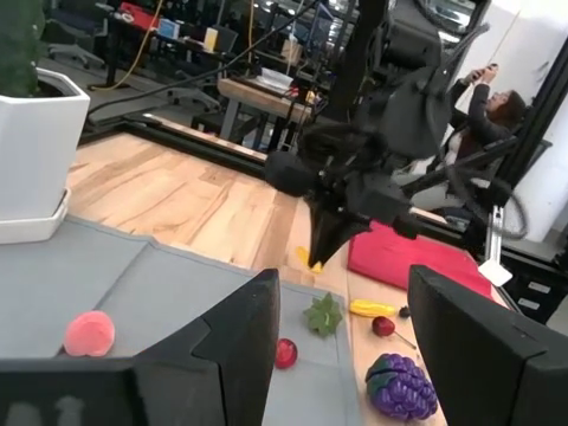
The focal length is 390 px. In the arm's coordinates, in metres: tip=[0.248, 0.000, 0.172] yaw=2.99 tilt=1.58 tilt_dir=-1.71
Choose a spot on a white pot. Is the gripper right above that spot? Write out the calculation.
White pot: at (1, 140)
Spot straight below the gripper: below the picture
Error right in the picture ≈ -0.239 m
Error up in the picture ≈ 0.200 m
Picture right, in the arm's axes = (cos(yaw), sin(yaw)) = (cos(2.99), sin(2.99)) = (-0.989, 0.151)
Picture up, in the arm's axes = (-sin(yaw), cos(yaw)) = (-0.151, -0.989)
Move = error right × picture right + error up × picture up = -0.239 × (-0.989, 0.151) + 0.200 × (-0.151, -0.989) = (0.206, -0.234) m
Target = tip + move = (0.248, 0.000) + (0.206, -0.234) = (0.454, -0.234) m
Distance to move = √(0.206² + (-0.234)²) = 0.312 m
Lined up (within 0.02 m)? 0.312 ≥ 0.02, so no
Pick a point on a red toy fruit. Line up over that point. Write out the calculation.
Red toy fruit: at (285, 359)
Spot straight below the gripper: below the picture
Error right in the picture ≈ 0.029 m
Error up in the picture ≈ 0.167 m
Picture right, in the arm's axes = (cos(yaw), sin(yaw)) = (cos(2.99), sin(2.99)) = (-0.989, 0.151)
Picture up, in the arm's axes = (-sin(yaw), cos(yaw)) = (-0.151, -0.989)
Move = error right × picture right + error up × picture up = 0.029 × (-0.989, 0.151) + 0.167 × (-0.151, -0.989) = (-0.054, -0.161) m
Target = tip + move = (0.248, 0.000) + (-0.054, -0.161) = (0.194, -0.161) m
Distance to move = √((-0.054)² + (-0.161)²) = 0.170 m
Lined up before the move (within 0.02 m)? 0.170 ≥ 0.02, so no
